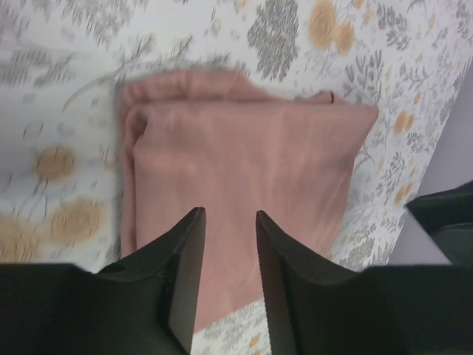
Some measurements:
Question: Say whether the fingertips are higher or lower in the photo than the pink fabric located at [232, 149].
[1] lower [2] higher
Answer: 1

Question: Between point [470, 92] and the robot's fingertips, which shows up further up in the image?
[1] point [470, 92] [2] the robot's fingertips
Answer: 1

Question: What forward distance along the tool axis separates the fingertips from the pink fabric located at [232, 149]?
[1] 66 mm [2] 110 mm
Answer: 1

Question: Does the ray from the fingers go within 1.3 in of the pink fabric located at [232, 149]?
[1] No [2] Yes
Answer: 2

